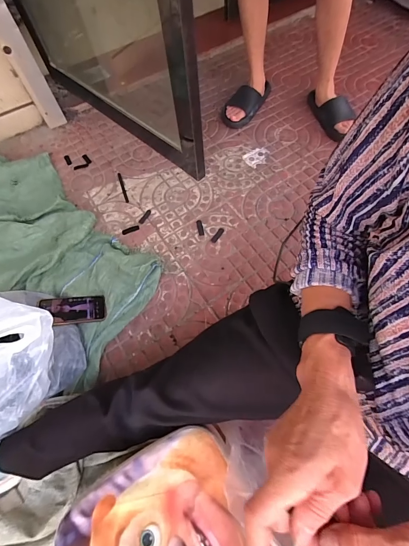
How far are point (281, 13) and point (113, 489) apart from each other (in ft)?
6.957

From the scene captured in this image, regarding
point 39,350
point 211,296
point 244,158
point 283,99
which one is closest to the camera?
point 39,350

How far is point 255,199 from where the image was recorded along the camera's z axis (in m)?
0.995

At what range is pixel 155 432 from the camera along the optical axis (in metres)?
0.545

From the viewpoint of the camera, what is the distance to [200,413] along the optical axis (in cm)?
50.2

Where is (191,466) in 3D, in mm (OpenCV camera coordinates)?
(-21, 281, 499)

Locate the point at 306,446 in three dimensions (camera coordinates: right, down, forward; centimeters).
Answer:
(7.3, 12.1, 23.9)

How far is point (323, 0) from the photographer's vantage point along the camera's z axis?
2.706ft

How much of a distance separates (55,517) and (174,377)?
0.432 metres

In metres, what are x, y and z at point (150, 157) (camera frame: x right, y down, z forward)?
(-0.210, -0.446, 1.097)

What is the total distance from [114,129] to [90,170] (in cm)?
22.4

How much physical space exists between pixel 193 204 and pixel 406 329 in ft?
2.742

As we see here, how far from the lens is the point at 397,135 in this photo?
19.0 centimetres

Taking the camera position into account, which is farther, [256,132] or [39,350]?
[256,132]

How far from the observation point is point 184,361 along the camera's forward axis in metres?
0.501

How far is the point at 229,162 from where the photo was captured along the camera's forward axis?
107.3 cm

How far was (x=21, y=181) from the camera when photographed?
1017 millimetres

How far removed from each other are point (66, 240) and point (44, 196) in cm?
23.8

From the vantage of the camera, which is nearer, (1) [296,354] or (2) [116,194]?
(1) [296,354]

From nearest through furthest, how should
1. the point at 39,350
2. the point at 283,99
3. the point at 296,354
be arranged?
the point at 296,354
the point at 39,350
the point at 283,99

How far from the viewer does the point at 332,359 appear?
27.2 centimetres

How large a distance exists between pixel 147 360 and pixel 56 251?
1.331ft

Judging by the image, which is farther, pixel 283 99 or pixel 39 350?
pixel 283 99
